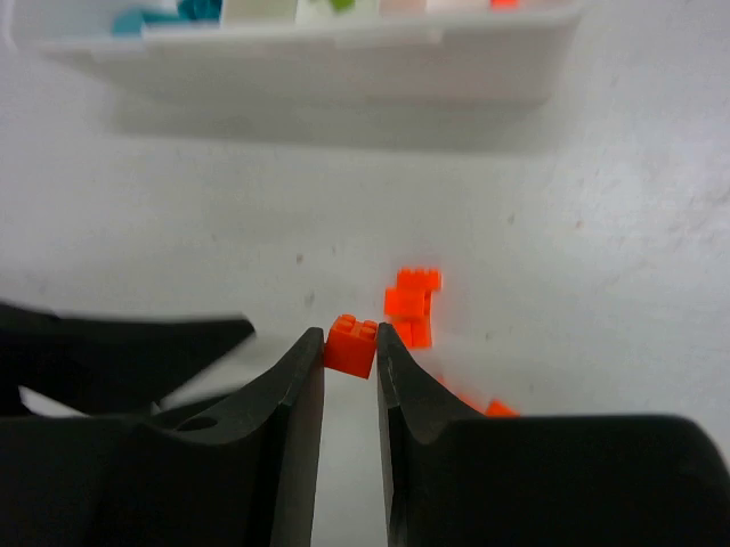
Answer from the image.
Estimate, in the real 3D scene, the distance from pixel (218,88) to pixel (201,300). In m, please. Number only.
0.142
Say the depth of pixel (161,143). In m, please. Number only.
0.340
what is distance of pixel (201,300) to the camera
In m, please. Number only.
0.319
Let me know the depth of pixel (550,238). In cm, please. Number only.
23.5
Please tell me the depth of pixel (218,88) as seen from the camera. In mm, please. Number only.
269
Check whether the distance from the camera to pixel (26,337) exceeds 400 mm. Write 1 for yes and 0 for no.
0
